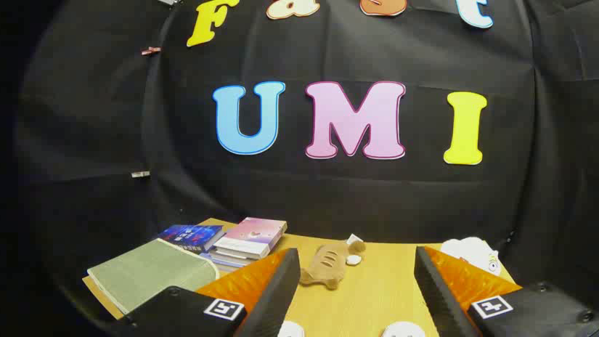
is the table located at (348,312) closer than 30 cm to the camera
No
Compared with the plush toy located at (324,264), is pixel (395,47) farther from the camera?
Yes
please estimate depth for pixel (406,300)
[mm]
438
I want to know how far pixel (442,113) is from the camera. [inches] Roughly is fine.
29
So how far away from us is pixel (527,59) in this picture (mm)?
566
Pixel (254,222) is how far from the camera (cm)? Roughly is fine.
81
